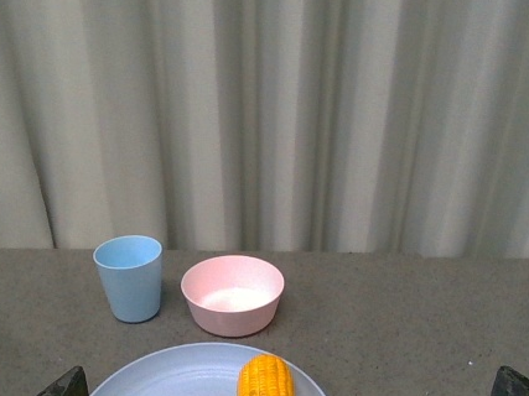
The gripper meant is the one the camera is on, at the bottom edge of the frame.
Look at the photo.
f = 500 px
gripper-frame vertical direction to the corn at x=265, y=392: down
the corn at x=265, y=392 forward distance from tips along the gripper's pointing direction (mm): 228
